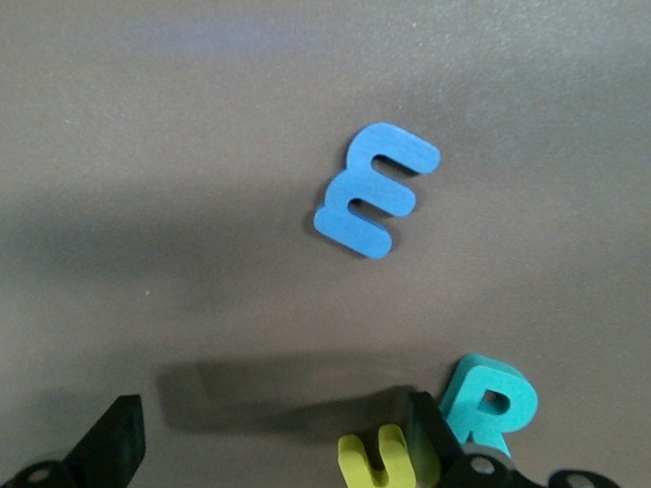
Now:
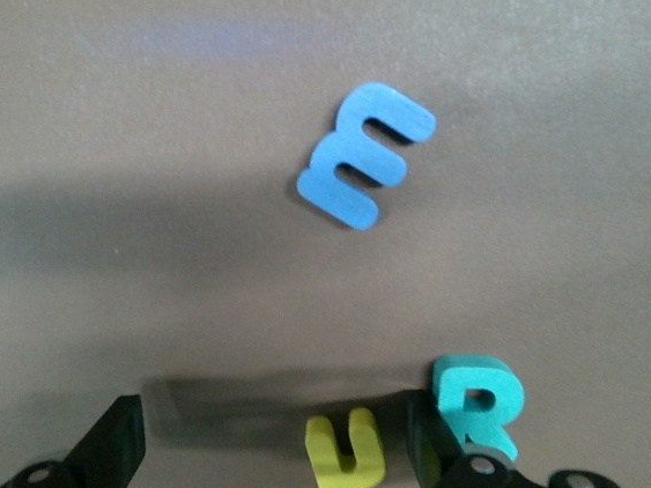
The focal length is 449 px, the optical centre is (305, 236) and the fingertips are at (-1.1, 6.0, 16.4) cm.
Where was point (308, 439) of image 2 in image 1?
[340, 456]
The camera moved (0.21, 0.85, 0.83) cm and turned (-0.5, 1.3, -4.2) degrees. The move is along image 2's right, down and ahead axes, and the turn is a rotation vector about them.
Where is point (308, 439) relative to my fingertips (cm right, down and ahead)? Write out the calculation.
Match in image 1: (340, 456)
Lens distortion: small
Without the rotation = (340, 456) rotated by (0.5, -1.3, 4.2) degrees = (314, 453)
Shift in y = 453 − 439 = 14 px
Pixels from centre = 453 − 236 = 217 px
Depth = (focal length × move down − pixels from centre × move ahead) ÷ shift = (449 × 0.85 − 217 × 0.83) ÷ 14 = (381.65 − 180.11) ÷ 14 = 201.54 ÷ 14 = 14.4 cm
Right of the camera = (x − centre x) × depth ÷ focal length = (308 − 305) × 14.4 ÷ 449 = 0.1 cm
Down from the camera = (y − centre y) × depth ÷ focal length = (439 − 236) × 14.4 ÷ 449 = 6.5 cm
From the fingertips = (right, down, depth) − fingertips = (0.1, 6.5, 14.4) − (-1.1, 6.0, 16.4) = (1.2, 0.5, -2.0) cm
Between the fingers? yes
